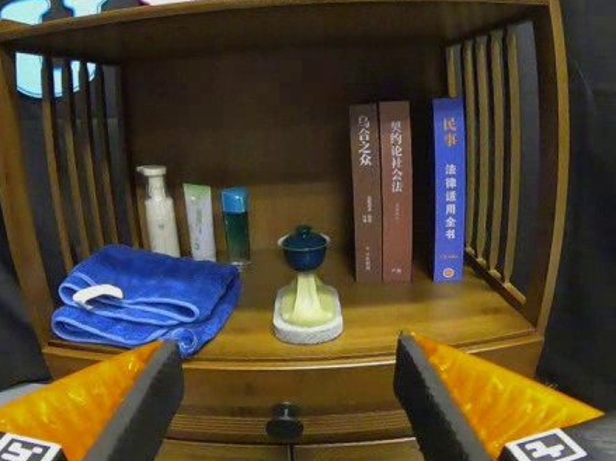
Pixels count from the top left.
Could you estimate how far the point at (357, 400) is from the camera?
0.431 metres.

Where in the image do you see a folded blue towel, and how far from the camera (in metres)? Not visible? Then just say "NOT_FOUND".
(146, 297), 0.461 metres

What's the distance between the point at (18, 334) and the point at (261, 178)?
1.020 metres.

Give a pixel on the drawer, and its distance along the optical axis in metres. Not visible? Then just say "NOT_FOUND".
(293, 391), 0.429 metres

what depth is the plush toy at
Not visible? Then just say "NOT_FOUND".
NOT_FOUND

